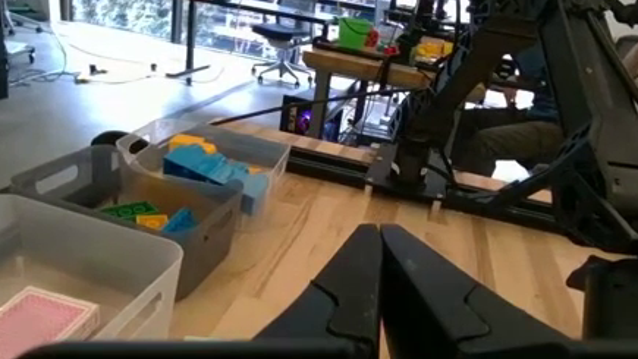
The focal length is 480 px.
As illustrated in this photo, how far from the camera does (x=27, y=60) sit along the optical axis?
440.3 cm

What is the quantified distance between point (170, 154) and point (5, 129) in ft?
9.884

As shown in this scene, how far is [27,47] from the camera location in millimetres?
4541

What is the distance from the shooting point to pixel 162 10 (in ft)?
16.088

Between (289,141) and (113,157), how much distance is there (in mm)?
372

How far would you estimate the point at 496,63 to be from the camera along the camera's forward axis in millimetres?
518

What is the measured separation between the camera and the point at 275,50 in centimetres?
479.0

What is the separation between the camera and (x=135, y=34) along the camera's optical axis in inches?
199.47

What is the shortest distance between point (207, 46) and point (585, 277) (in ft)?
16.626

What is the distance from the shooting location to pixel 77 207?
43.2cm

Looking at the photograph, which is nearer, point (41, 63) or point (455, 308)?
point (455, 308)

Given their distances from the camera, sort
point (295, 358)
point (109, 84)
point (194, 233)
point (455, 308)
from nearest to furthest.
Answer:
point (295, 358)
point (455, 308)
point (194, 233)
point (109, 84)

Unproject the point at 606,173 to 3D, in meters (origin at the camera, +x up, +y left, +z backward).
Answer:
(0.003, -0.172, -0.274)

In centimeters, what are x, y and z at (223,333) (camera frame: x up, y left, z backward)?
(-13.6, 8.4, -42.7)

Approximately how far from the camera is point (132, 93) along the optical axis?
13.532 ft

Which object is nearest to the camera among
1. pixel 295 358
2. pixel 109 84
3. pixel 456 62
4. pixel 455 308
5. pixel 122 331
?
pixel 295 358

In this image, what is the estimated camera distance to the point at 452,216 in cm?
71.3

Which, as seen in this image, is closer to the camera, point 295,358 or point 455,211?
point 295,358

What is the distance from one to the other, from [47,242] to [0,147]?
282.8 cm

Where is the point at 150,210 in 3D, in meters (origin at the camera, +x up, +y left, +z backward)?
(-0.035, 0.193, -0.553)

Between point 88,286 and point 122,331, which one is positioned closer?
point 122,331

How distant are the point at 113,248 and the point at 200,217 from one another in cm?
13.3

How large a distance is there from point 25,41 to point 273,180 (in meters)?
5.284
